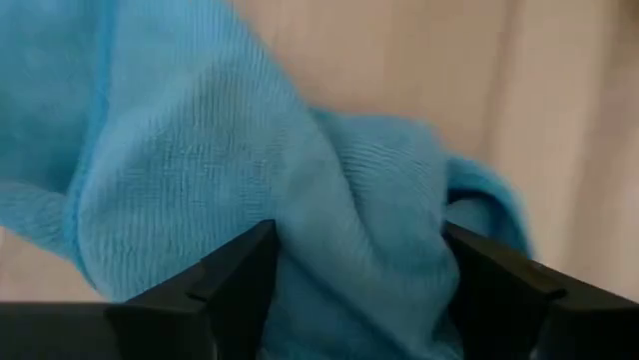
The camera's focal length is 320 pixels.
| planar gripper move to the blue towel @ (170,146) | 0.058 metres to the left, 0.031 metres up |
